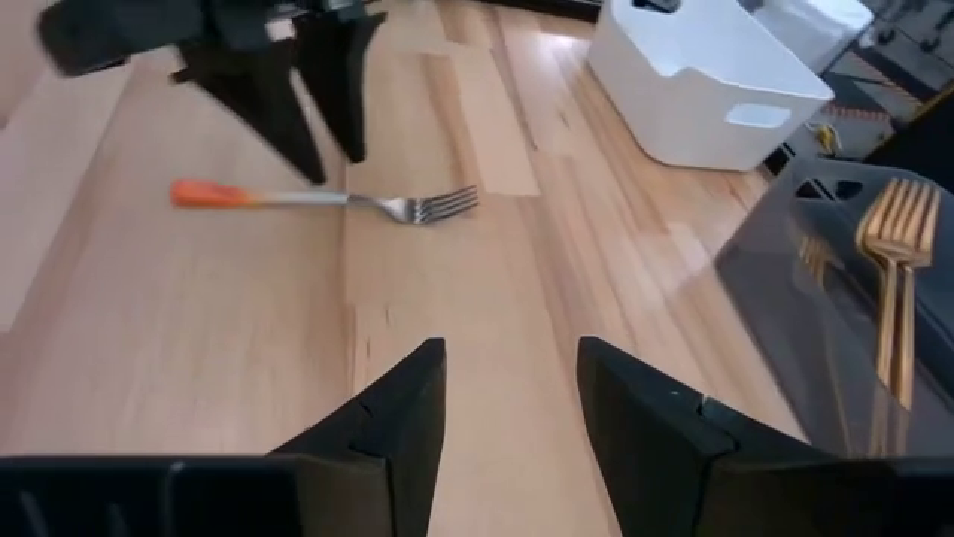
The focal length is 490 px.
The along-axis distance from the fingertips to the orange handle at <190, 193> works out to 16.8cm.
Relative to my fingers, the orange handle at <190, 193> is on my left.
